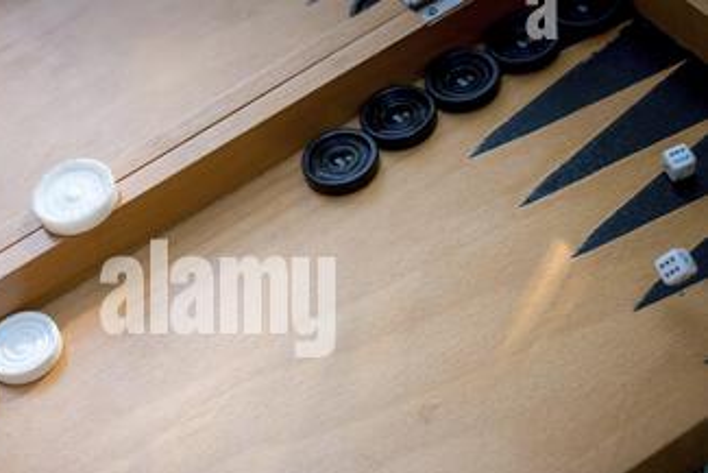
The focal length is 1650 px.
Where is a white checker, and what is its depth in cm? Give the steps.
Position in the image: (77, 197)
Edge pixels: (40, 219), (112, 175)
Size in pixels = √((112 - 40)² + (219 - 175)²) = 84 px
Real size ≈ 2.6 cm
Depth = focal length · real size / size in pixels = 1650 · 2.6 / 84 = 51.1 cm
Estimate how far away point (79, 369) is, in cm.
49.8
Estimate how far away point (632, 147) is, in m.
0.496
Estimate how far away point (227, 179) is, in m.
0.519
